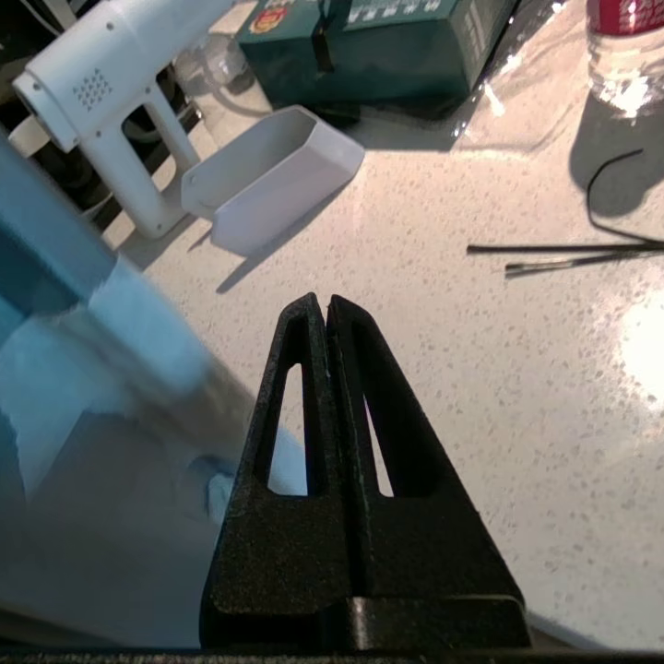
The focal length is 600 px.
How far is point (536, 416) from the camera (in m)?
0.342
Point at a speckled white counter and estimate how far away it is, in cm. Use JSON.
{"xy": [512, 443], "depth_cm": 33.8}
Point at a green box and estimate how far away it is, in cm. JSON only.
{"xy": [373, 38], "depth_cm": 52.5}
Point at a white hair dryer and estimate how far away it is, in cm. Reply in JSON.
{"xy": [115, 84], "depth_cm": 52.5}
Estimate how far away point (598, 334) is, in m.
0.356
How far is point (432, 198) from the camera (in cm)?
48.0
